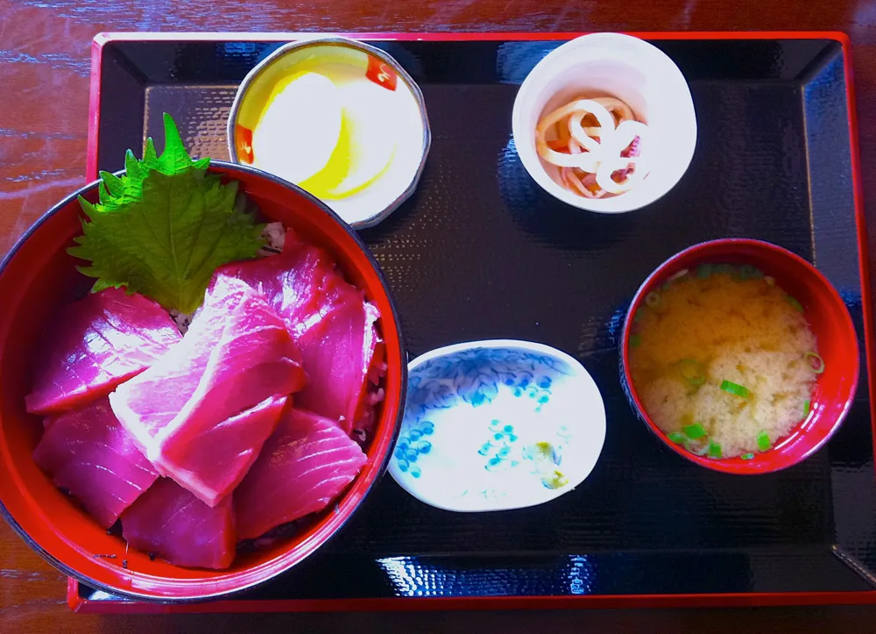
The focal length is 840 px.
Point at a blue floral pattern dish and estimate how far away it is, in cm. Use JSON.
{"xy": [498, 426], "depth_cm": 41.6}
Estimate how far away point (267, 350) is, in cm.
33.3
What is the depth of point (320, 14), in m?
0.451
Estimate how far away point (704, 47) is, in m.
0.440
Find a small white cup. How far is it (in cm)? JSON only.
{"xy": [625, 84], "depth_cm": 43.0}
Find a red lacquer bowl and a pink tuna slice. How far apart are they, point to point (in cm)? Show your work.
Red lacquer bowl: at (820, 323), depth ≈ 40.9 cm
Pink tuna slice: at (213, 392), depth ≈ 32.6 cm
Gap across the image ≈ 27.4 cm
Depth gap = 40.9 - 32.6 = 8.3 cm
Total distance = √(gap across the image² + depth gap²) = √(27.4² + 8.3²) = 28.6 cm
